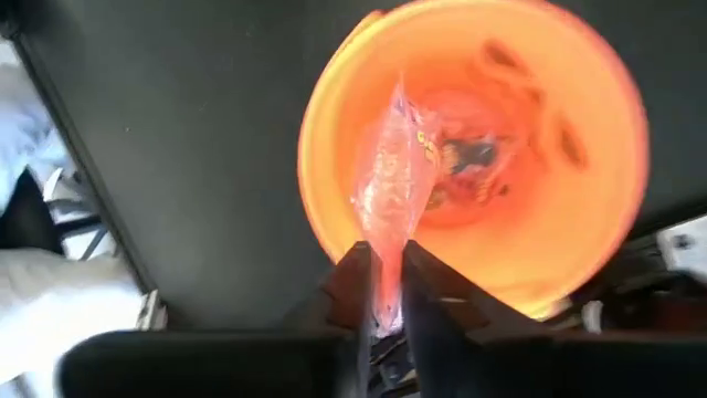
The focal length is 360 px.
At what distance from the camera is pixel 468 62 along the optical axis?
208 mm

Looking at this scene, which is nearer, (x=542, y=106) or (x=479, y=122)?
(x=542, y=106)

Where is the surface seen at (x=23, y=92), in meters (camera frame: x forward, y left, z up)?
(0.341, 0.314, 0.100)

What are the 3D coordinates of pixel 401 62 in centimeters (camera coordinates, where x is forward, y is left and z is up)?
(19.5, -2.7, 7.3)

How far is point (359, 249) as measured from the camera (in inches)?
3.74

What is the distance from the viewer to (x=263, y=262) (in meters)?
0.316

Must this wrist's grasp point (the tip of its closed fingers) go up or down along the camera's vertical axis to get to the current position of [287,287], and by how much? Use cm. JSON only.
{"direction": "down", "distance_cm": 6.1}

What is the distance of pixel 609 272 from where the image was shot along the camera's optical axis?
8.39 inches

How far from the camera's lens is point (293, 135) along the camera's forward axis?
0.965 ft

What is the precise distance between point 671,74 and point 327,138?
236 millimetres

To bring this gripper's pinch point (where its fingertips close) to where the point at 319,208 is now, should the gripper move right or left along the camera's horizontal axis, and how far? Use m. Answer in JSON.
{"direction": "left", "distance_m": 0.026}

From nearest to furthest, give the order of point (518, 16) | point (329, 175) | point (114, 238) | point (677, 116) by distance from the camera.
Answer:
point (518, 16) → point (329, 175) → point (677, 116) → point (114, 238)

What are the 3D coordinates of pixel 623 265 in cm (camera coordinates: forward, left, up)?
(20.9, -16.0, -4.1)

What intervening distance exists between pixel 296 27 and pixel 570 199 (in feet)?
0.749

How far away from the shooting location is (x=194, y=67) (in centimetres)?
30.3

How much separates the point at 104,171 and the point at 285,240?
7.43 inches

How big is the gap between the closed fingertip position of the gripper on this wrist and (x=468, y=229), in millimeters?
164

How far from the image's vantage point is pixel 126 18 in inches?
12.21

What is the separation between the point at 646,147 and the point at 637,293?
11.1 cm

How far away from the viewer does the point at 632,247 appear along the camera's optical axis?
224 mm

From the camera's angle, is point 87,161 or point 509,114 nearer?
point 509,114

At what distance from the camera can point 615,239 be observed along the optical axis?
0.152m

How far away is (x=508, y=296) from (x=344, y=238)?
87 millimetres

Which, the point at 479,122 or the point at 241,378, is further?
the point at 479,122

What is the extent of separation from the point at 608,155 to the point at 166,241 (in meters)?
0.341

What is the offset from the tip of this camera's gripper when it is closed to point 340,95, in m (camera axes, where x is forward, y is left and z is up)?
(0.065, 0.016, 0.068)

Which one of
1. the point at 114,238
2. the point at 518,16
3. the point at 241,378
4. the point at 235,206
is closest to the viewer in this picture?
the point at 241,378
